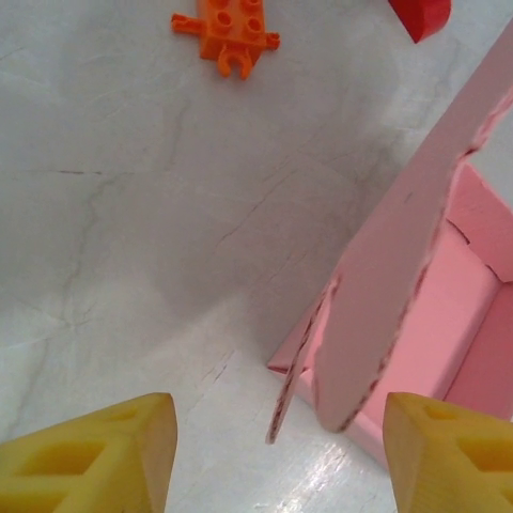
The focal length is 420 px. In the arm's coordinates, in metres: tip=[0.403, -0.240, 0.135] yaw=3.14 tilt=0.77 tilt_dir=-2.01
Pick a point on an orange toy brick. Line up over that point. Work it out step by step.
Orange toy brick: at (229, 27)
Where the gripper would land: (185, 385)
Error right in the picture ≈ 0.009 m
Error up in the picture ≈ 0.172 m
Picture right, in the arm's axes = (cos(yaw), sin(yaw)) = (cos(3.14), sin(3.14)) = (-1.000, 0.002)
Picture up, in the arm's axes = (-sin(yaw), cos(yaw)) = (-0.002, -1.000)
Move = error right * picture right + error up * picture up = 0.009 * (-1.000, 0.002) + 0.172 * (-0.002, -1.000) = (-0.009, -0.172) m
Goal = tip + move = (0.403, -0.240) + (-0.009, -0.172) = (0.394, -0.412) m
Length of the move = sqrt((-0.009)^2 + (-0.172)^2) = 0.172 m
Lined up to begin with (within 0.02 m)? 0.172 >= 0.02, so no
